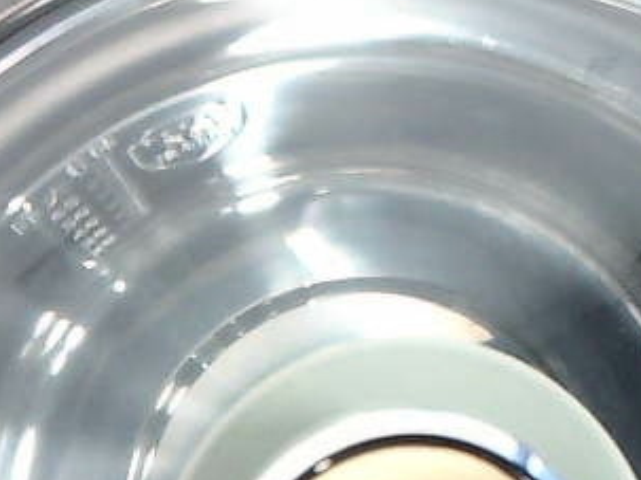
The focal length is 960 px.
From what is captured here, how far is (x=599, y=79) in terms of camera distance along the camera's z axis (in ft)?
0.629

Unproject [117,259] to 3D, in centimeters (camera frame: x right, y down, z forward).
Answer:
(-4.3, 0.4, 21.2)

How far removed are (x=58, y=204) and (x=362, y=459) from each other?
0.364 ft

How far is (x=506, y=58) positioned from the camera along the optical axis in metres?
0.195

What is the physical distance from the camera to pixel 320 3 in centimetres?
19.1

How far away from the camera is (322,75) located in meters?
0.199

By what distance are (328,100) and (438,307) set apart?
0.053 m

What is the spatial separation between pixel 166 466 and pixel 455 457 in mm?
121

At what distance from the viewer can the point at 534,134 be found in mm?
203

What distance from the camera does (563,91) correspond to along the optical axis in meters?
0.196

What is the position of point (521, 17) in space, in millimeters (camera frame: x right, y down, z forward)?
(40, -44, 189)

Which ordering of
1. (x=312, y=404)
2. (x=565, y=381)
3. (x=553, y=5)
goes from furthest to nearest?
(x=565, y=381), (x=553, y=5), (x=312, y=404)

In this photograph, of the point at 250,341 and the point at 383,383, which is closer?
the point at 383,383

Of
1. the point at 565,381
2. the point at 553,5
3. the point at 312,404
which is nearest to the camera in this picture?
the point at 312,404

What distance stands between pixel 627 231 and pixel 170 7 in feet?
0.345

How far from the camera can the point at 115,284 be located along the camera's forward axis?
8.43 inches

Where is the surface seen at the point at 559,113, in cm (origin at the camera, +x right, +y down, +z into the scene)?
(5.0, -2.7, 19.9)

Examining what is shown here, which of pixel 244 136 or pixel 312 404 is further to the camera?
pixel 244 136

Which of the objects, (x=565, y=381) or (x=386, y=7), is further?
(x=565, y=381)

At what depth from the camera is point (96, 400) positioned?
21.7 centimetres

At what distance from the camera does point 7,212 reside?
0.196m

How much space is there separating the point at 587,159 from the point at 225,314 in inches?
3.48

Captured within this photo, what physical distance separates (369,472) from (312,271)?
0.112 metres
